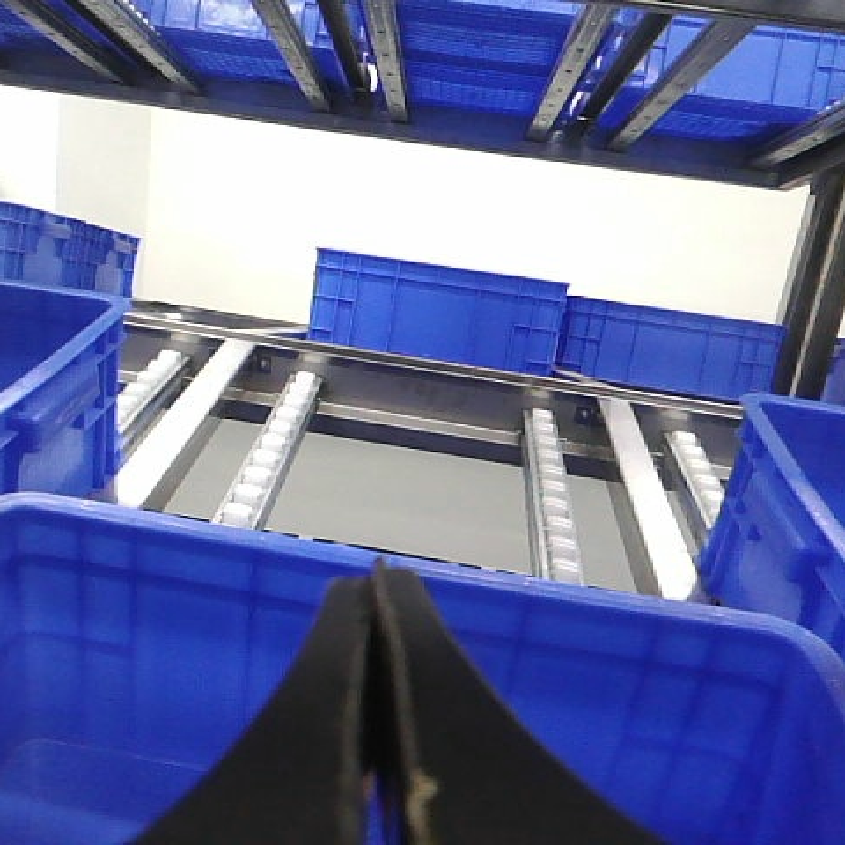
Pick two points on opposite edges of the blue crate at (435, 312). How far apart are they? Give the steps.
True span ≈ 42.7 cm
Opposite edges: (314, 294), (559, 330)
Apparent span = √((559 - 314)² + (330 - 294)²) = 248 px
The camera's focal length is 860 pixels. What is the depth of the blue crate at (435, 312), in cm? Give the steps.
Distance from the camera = focal length × true span / apparent span = 860 × 42.7 / 248 = 148.1 cm
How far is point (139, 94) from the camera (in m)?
2.06
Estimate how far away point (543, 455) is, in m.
0.99
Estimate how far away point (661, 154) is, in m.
2.04
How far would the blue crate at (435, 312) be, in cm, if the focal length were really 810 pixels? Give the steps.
Distance from the camera = focal length × true span / apparent span = 810 × 42.7 / 248 = 139.5 cm
